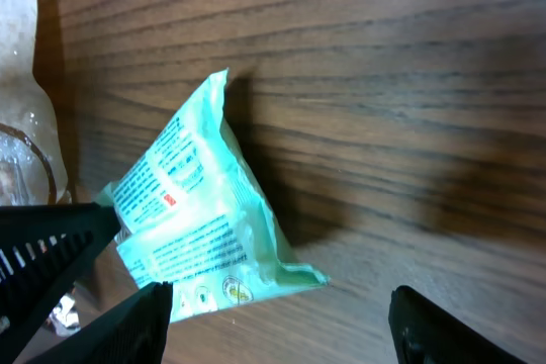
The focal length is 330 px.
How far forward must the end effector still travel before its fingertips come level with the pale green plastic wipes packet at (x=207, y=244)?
About 1.2 inches

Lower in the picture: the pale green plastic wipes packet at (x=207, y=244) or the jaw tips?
The jaw tips

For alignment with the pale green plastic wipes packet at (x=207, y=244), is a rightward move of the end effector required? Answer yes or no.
No

